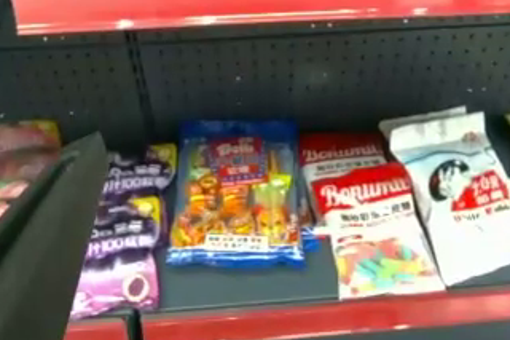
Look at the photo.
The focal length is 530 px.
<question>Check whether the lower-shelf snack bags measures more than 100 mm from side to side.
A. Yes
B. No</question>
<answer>A</answer>
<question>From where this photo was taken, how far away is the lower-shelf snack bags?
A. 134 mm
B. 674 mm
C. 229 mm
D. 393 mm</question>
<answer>B</answer>
